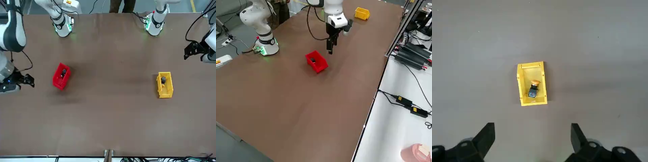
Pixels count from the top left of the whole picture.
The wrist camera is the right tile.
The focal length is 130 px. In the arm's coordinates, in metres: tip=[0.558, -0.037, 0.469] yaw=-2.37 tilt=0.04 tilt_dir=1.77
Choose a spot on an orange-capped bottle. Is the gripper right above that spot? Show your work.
Orange-capped bottle: pixel (533, 89)
Where the gripper would land: (541, 80)
Error right in the image ≈ -0.042 m
Error up in the image ≈ -0.047 m
Image right, in the arm's axes = (cos(yaw), sin(yaw)) = (cos(-2.37), sin(-2.37)) = (-0.717, -0.697)
Image up, in the arm's axes = (-sin(yaw), cos(yaw)) = (0.697, -0.717)
Move = error right × image right + error up × image up = -0.042 × (-0.717, -0.697) + (-0.047) × (0.697, -0.717) = (-0.003, 0.063) m
Target = tip + move = (0.558, -0.037) + (-0.003, 0.063) = (0.555, 0.026) m
Length of the move = √((-0.003)² + 0.063²) = 0.063 m
Lined up (within 0.02 m)? 0.063 ≥ 0.02, so no
